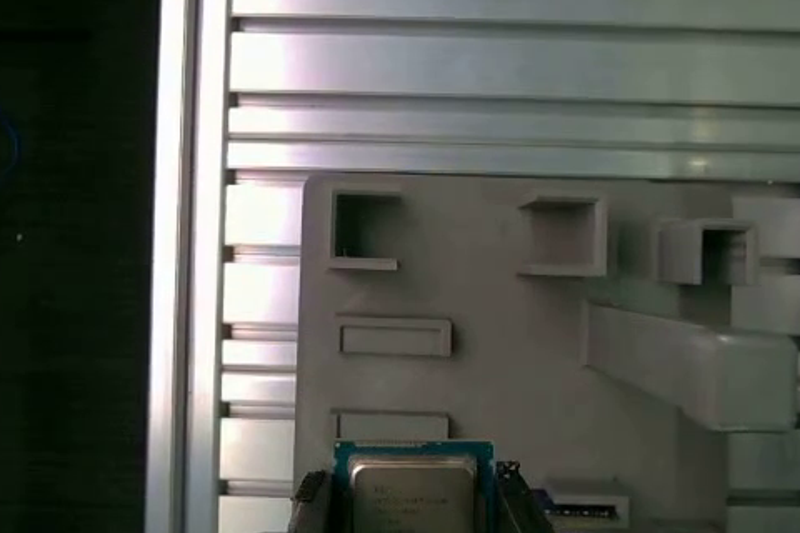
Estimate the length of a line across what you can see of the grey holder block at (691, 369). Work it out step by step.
Actual size ≈ 2.8 cm
Edges: (684, 411), (699, 324)
Apparent size = √((699 - 684)² + (411 - 324)²) = 88 px
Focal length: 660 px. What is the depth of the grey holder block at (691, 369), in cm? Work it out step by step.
Depth = focal length · actual size / apparent size = 660 · 2.8 / 88 = 21.0 cm
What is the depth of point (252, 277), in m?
0.339
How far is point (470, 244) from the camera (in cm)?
33.1
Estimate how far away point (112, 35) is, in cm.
119.8
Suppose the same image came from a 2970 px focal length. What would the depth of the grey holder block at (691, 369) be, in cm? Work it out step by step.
Depth = focal length · actual size / apparent size = 2970 · 2.8 / 88 = 94.5 cm
